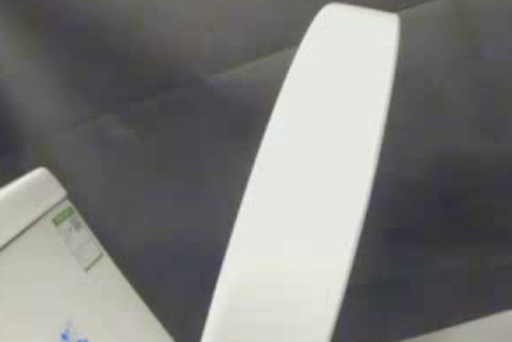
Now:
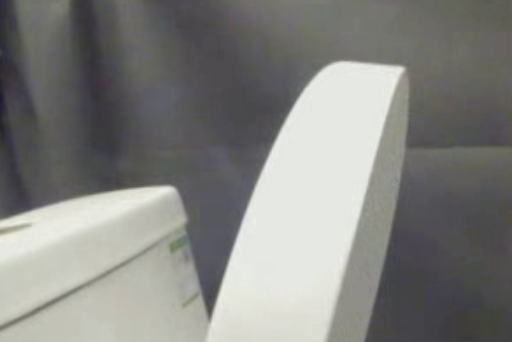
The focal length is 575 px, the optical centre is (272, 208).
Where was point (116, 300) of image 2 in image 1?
[5, 281]
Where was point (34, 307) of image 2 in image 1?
out of view
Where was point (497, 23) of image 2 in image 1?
out of view
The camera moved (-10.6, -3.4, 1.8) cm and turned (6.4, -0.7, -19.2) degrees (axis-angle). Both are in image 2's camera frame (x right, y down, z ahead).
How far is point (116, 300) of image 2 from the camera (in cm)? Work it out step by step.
Same point in image 1: (5, 281)
Lens distortion: too large to triangulate
Estimated depth ≈ 38.3 cm
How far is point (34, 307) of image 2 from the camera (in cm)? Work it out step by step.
Same point in image 1: out of view, so can't triangulate
Estimated depth ≈ 30.0 cm
